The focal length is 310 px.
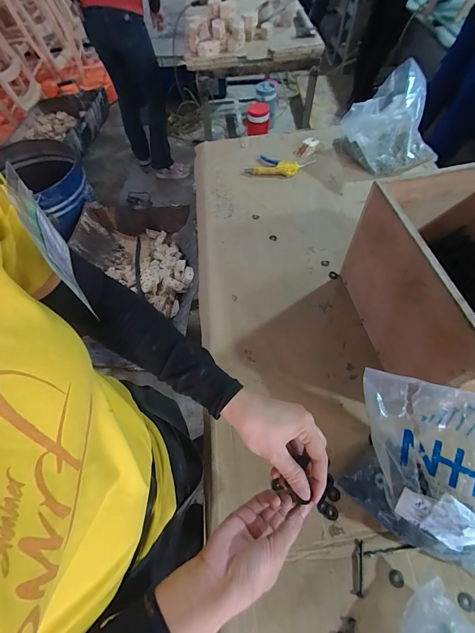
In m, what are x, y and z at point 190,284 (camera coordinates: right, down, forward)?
(-0.235, -0.158, 1.517)

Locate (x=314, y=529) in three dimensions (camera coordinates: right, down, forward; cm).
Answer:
(11.4, 31.3, 45.5)

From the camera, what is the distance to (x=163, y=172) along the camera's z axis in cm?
219.1

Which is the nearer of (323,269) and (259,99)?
(323,269)

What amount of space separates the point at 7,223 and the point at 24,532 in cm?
18.1

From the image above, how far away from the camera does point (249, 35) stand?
142.8cm

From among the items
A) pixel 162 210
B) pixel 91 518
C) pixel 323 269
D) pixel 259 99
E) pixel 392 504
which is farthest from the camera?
pixel 259 99

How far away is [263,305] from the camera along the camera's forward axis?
0.656m

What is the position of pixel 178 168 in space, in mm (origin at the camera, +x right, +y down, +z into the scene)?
(-421, -1052, 2157)

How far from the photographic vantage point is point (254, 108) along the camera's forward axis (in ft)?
6.757

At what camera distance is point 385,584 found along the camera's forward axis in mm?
426

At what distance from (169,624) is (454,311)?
435 millimetres

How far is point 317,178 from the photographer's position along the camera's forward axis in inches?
33.95

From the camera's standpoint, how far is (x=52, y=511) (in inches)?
6.99

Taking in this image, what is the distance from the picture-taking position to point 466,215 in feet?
1.921

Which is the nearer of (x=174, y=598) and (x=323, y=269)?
(x=174, y=598)

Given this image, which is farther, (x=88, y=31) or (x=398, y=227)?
(x=88, y=31)

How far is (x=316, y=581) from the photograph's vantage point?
0.425 meters

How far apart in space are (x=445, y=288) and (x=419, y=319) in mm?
75

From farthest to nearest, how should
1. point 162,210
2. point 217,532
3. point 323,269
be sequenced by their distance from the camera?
point 162,210 > point 323,269 > point 217,532

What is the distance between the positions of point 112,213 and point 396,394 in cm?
179.2

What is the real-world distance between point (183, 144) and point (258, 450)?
8.761 ft

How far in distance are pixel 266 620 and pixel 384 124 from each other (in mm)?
979
